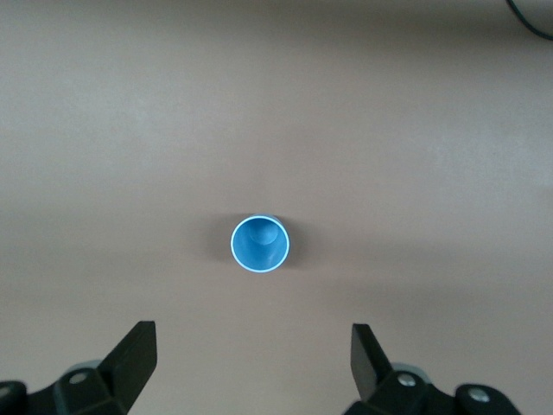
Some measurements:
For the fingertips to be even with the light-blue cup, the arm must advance 39.1 centimetres.
